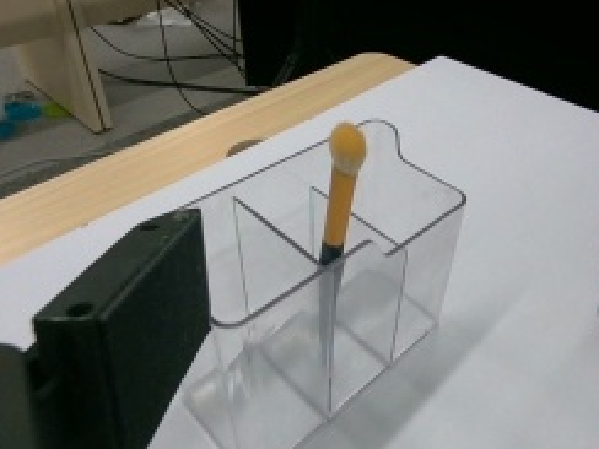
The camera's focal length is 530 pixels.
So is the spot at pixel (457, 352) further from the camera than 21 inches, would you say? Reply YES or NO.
NO
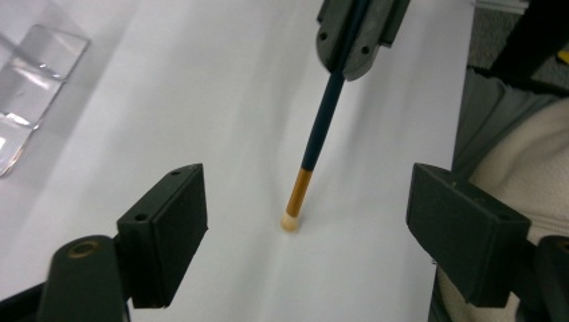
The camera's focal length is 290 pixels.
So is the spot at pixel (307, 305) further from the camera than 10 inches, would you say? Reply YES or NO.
NO
